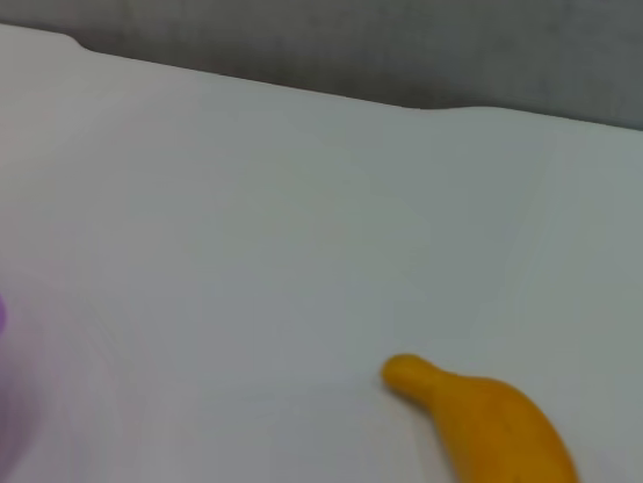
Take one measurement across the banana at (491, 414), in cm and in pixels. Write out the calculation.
Physical size: about 3.6 cm
Endpoints: (446, 449), (520, 392)
Apparent size = sqrt((520 - 446)^2 + (449 - 392)^2) = 93 px
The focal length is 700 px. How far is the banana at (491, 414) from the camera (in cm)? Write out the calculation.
Depth = focal length * physical size / apparent size = 700 * 3.6 / 93 = 27.1 cm
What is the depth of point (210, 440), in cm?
28.8
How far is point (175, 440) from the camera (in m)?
0.289
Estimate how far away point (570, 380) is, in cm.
30.9
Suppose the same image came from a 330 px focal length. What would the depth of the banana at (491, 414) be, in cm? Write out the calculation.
Depth = focal length * physical size / apparent size = 330 * 3.6 / 93 = 12.8 cm
